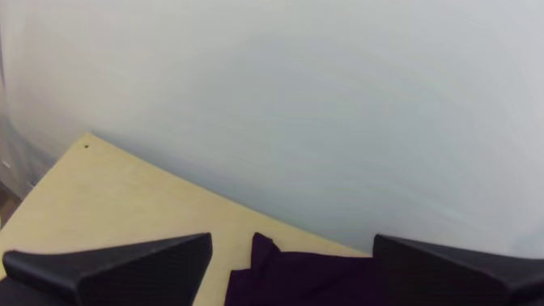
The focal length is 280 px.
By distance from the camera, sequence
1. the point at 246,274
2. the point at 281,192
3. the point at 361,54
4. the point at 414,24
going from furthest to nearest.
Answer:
the point at 281,192 → the point at 246,274 → the point at 361,54 → the point at 414,24

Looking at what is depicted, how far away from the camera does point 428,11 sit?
21.2 centimetres

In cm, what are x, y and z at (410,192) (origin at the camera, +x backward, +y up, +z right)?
(-34.6, -5.2, 18.8)

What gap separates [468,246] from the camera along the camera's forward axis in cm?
38.4

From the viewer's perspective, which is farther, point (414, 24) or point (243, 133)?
point (243, 133)

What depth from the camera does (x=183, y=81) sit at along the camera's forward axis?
323 mm

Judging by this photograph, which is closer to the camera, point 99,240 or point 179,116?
point 99,240

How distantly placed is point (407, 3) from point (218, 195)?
1.100 feet

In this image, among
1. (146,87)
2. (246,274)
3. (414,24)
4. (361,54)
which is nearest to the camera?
(414,24)

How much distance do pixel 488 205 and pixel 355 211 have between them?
0.216m

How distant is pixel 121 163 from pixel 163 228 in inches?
5.07

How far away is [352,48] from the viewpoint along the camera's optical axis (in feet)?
0.846

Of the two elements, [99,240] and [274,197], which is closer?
[99,240]

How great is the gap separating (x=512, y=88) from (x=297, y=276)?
0.340 metres

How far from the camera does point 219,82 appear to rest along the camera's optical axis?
31.5 cm

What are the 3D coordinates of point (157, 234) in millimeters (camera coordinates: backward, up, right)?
(-318, -99, -144)

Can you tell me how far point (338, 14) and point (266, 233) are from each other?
28.1 centimetres

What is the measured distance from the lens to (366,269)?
13.76 inches

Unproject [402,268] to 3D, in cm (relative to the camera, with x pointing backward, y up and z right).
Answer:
(-7.8, -3.7, 4.2)

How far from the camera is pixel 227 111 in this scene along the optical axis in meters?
0.337

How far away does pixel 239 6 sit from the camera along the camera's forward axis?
0.841 feet

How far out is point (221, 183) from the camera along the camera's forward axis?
40.9 cm

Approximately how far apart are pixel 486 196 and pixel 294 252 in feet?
0.969
